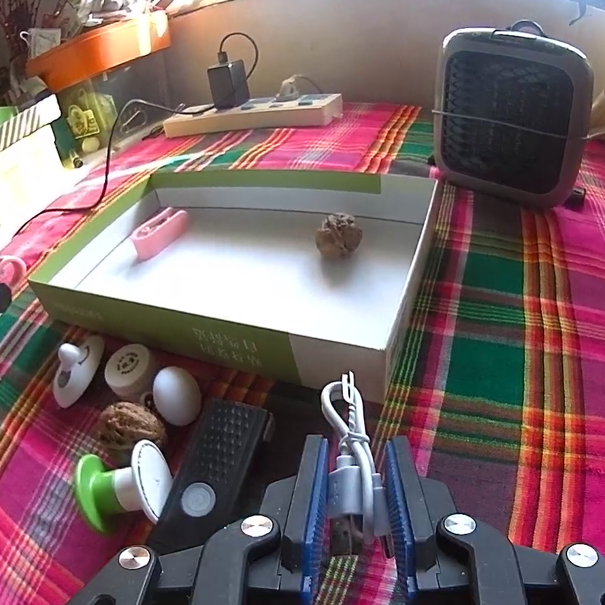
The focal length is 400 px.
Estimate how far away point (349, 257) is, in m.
0.238
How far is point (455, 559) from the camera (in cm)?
7.3
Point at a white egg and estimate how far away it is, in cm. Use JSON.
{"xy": [175, 391], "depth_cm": 15.6}
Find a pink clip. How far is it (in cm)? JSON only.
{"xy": [167, 225], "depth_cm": 26.0}
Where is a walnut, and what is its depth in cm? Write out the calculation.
Pixel: (338, 237)
Edge pixels: (315, 236), (362, 236)
Span in the image = 362 - 315 = 47 px
Physical span ≈ 2.7 cm
Distance = focal length × physical span / span in the image = 400 × 2.7 / 47 = 23.0 cm
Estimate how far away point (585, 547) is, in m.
0.066
